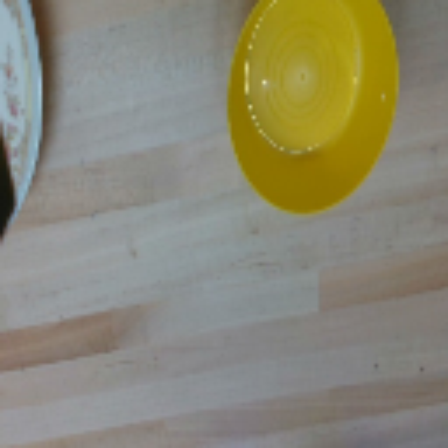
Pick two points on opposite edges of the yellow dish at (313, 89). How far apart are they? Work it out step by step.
Physical size ≈ 12.2 cm
Edges: (229, 106), (393, 106)
Size in pixels = 393 - 229 = 164 px
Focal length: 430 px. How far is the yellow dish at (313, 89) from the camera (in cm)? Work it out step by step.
Depth = focal length * physical size / size in pixels = 430 * 12.2 / 164 = 32.0 cm
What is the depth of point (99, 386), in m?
0.43
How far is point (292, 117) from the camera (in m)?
0.35
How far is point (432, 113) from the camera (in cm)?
34.0
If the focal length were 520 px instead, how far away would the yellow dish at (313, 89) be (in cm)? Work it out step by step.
Depth = focal length * physical size / size in pixels = 520 * 12.2 / 164 = 38.7 cm
